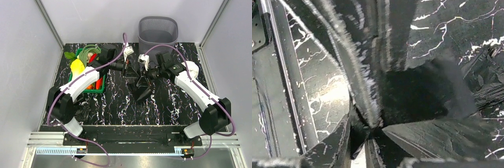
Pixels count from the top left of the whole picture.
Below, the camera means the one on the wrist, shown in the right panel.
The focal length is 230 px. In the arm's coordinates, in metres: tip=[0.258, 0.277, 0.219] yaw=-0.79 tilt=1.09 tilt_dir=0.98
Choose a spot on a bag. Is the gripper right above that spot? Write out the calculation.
Bag: at (491, 85)
Spot straight below the gripper: (411, 128)
Offset right in the image ≈ 0.109 m
Offset up in the image ≈ 0.054 m
Image right, in the arm's axes = (cos(yaw), sin(yaw)) = (cos(-0.79), sin(-0.79)) = (0.704, -0.710)
Image up, in the arm's axes = (-sin(yaw), cos(yaw)) = (0.710, 0.704)
Move = offset right × image right + offset up × image up = 0.109 × (0.704, -0.710) + 0.054 × (0.710, 0.704) = (0.115, -0.039) m
Goal = tip + move = (0.258, 0.277) + (0.115, -0.039) = (0.373, 0.238) m
Distance to move = √(0.115² + (-0.039)²) = 0.121 m
Lined up (within 0.02 m)? 0.121 ≥ 0.02, so no
